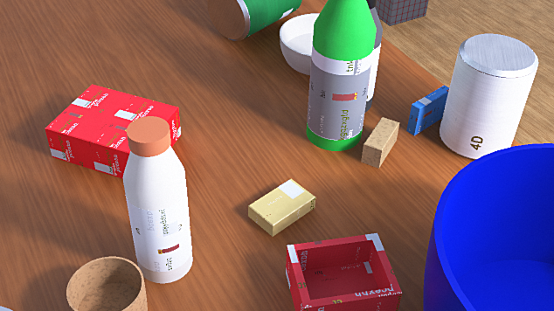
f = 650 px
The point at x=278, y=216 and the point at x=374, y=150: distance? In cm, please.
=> around 12.7 cm
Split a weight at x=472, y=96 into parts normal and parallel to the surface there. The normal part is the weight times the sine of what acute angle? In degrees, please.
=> around 0°
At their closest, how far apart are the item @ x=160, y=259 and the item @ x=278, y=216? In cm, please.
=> around 6.3 cm
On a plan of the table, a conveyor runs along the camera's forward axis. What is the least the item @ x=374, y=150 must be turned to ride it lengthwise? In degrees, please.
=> around 27°
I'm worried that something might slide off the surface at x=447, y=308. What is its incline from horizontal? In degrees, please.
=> around 88°
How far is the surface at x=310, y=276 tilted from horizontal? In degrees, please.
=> around 0°
